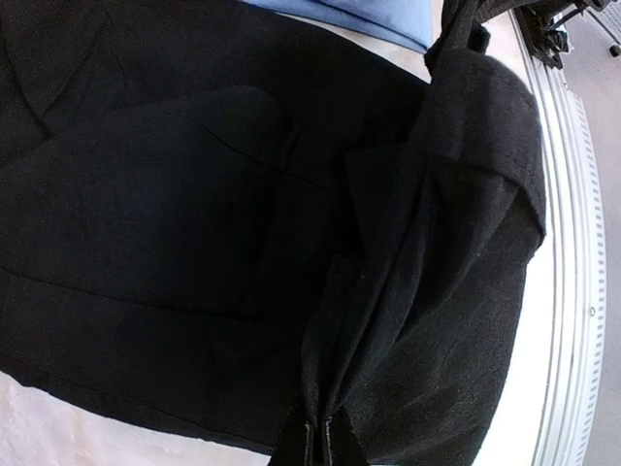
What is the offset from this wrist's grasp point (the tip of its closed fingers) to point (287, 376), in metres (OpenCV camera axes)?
(-0.014, 0.023, 0.073)

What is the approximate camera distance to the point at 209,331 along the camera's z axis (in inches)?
6.23

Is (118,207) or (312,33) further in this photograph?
(312,33)

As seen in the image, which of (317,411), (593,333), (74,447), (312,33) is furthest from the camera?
(593,333)

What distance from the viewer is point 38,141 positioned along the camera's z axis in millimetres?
139

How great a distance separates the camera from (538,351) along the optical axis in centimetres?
25.2

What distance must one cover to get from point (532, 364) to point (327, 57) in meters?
0.303

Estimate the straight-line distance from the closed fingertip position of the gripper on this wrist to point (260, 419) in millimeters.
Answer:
88

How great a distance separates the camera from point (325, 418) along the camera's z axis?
76mm

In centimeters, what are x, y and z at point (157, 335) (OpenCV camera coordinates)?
(-7.4, 4.9, 14.9)

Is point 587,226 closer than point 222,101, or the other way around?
point 222,101

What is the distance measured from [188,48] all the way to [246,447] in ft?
0.744

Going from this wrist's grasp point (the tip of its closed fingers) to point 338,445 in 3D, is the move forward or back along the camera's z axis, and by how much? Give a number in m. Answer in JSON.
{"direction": "back", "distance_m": 0.029}

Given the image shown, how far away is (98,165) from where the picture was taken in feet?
0.445

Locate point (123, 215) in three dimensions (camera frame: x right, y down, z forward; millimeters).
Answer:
(-88, -9, 145)

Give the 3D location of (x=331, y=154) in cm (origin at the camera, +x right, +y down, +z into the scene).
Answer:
(1.2, -4.5, 19.5)

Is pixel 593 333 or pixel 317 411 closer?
pixel 317 411

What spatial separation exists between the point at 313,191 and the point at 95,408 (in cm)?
16.9

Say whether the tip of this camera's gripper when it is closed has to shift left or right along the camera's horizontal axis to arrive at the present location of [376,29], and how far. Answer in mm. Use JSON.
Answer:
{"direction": "right", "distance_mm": 49}

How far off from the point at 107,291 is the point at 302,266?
0.099 metres

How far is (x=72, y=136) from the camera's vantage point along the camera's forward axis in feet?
0.429

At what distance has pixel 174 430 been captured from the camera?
152 millimetres

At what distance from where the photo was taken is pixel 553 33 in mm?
321

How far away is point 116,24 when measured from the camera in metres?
0.152

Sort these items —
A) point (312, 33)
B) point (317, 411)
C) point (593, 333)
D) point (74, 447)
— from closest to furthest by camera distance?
1. point (317, 411)
2. point (74, 447)
3. point (312, 33)
4. point (593, 333)

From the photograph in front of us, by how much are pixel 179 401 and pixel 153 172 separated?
0.377ft

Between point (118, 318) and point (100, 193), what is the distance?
0.195 feet
